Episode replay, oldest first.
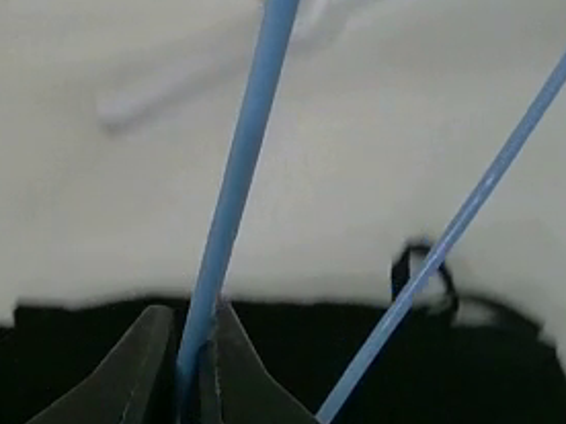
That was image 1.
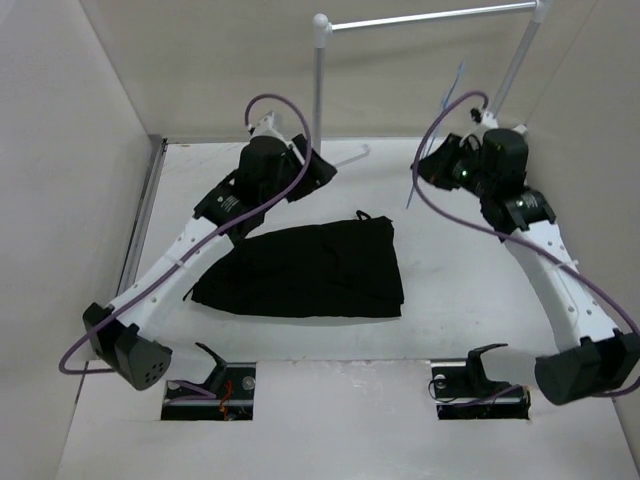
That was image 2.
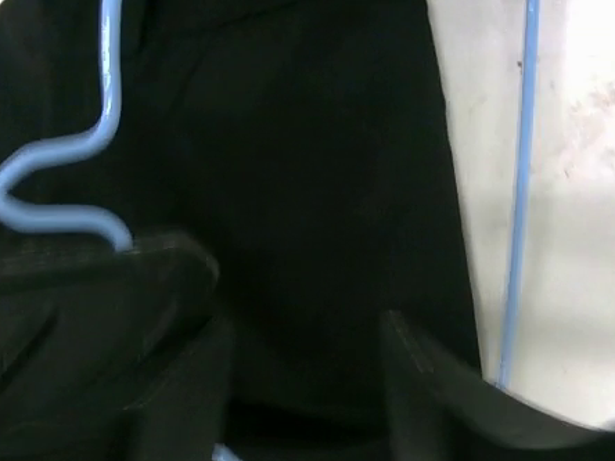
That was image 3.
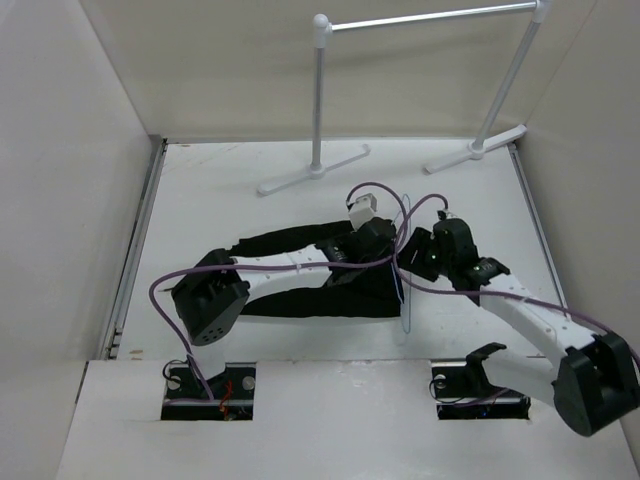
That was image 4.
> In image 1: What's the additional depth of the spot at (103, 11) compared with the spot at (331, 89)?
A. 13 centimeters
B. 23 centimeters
A. 13 centimeters
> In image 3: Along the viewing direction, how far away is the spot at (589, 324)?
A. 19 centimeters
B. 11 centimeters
A. 19 centimeters
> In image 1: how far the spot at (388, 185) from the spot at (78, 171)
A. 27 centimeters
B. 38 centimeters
A. 27 centimeters
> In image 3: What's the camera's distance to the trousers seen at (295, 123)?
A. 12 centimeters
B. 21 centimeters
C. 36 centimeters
B. 21 centimeters
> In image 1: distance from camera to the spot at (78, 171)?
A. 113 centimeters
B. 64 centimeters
B. 64 centimeters
